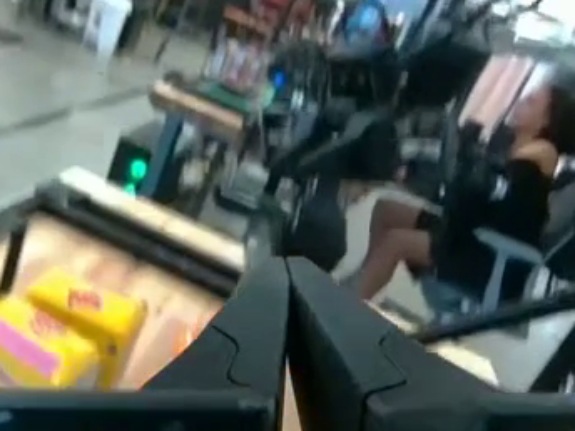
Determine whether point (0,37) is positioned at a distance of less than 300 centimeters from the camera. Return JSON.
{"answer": false}
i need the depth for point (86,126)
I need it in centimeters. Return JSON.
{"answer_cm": 367.3}
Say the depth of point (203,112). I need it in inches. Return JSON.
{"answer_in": 69.4}
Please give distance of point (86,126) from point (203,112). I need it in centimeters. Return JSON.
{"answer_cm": 224.0}
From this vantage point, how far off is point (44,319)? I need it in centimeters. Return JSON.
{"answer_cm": 31.4}
